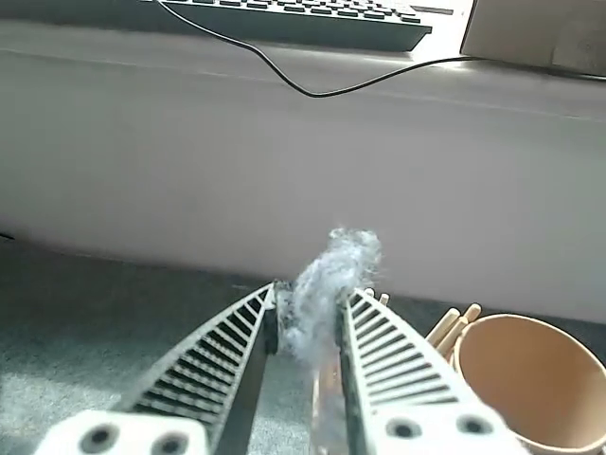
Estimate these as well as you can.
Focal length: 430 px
> Checking: how far is the keyboard at pixel (303, 14) from my camera right now?
About 31.5 centimetres
> For this image, determine the depth of the cups at pixel (526, 379).
About 25.0 centimetres
> Looking at this photo, what's the depth of the surface at (183, 28)?
About 32.9 centimetres
> i need the depth for the surface at (156, 279)
About 51.8 centimetres
> How far back from the lens is the surface at (94, 125)?
About 43.1 centimetres
> Please compute the straight-line distance between the surface at (132, 350) and the cups at pixel (526, 379).
About 35.9 centimetres
> Tell me how far into the scene the surface at (470, 169) sits, measured from the camera.
About 39.8 centimetres
